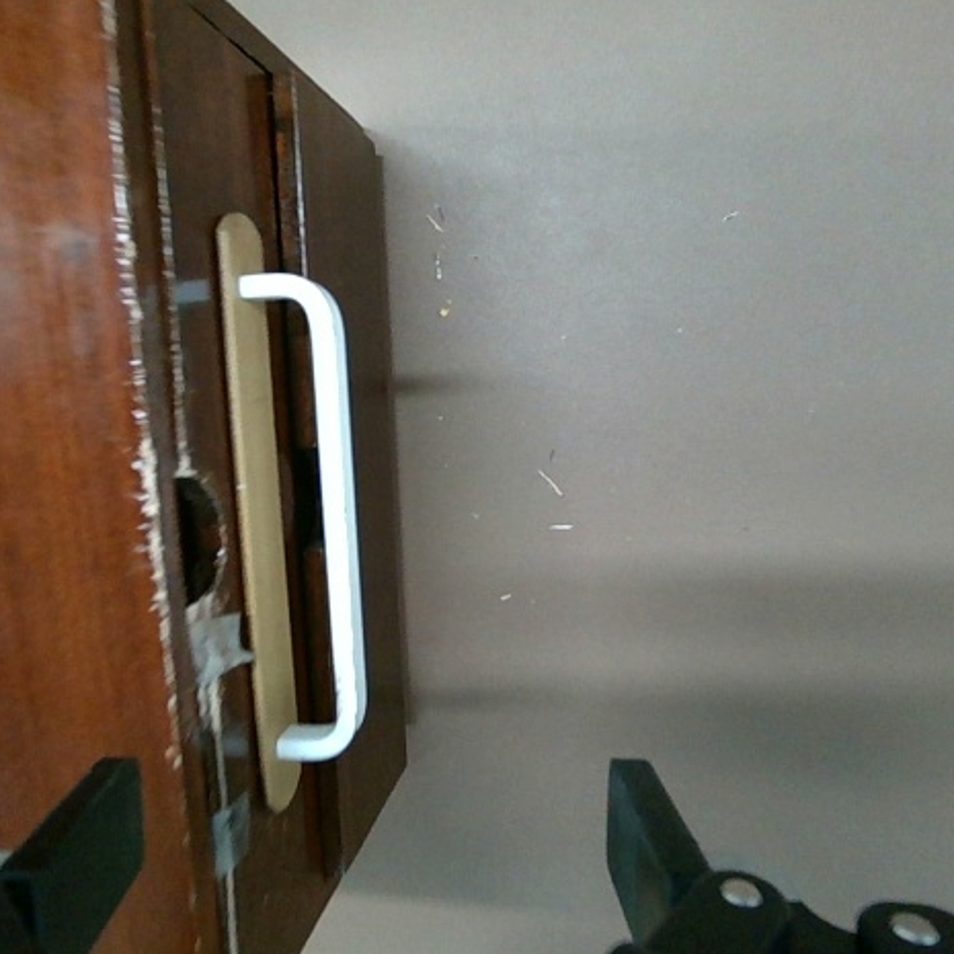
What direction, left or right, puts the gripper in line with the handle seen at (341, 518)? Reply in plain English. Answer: Left, no doubt.
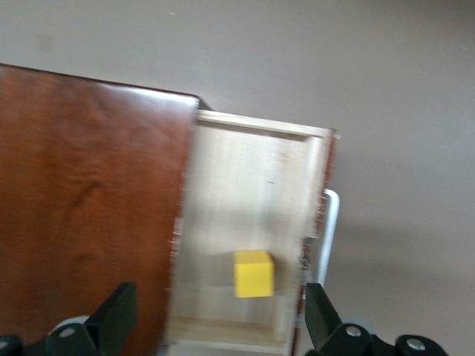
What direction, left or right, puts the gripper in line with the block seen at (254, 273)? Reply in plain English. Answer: Right, no doubt.
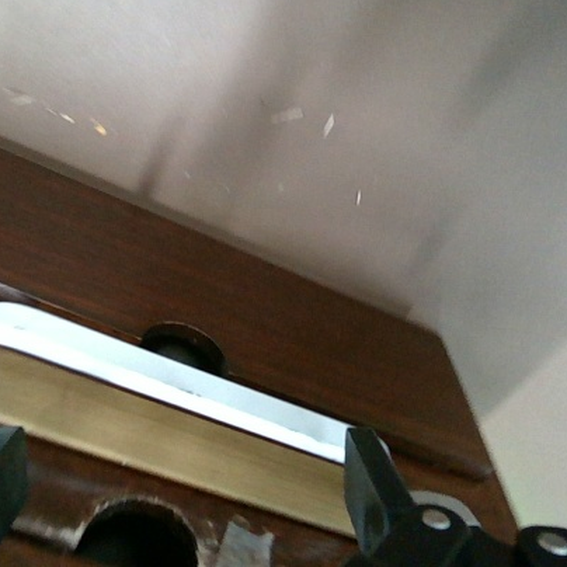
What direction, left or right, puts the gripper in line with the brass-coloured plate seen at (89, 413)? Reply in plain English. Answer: Left, no doubt.
